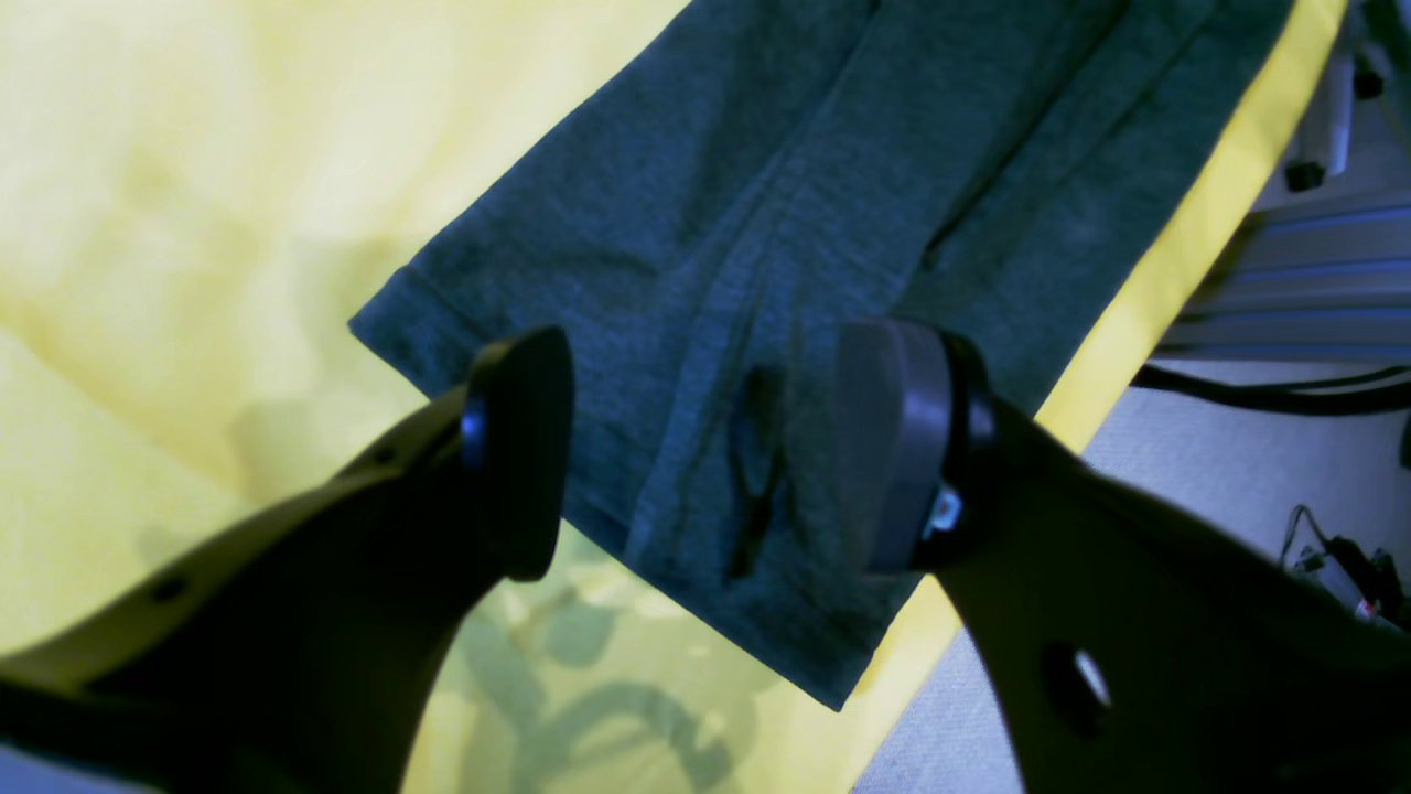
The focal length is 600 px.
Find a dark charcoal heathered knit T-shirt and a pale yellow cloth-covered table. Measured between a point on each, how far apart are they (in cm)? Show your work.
Dark charcoal heathered knit T-shirt: pixel (816, 208), depth ≈ 17.2 cm
Pale yellow cloth-covered table: pixel (186, 220), depth ≈ 15.8 cm
Difference across the image ≈ 17.0 cm
Depth difference = 17.2 − 15.8 = 1.4 cm
Total distance = √(difference across the image² + depth difference²) = √(17.0² + 1.4²) = 17.1 cm
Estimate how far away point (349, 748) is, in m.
0.066
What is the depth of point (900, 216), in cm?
17.6
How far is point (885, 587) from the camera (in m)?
0.198
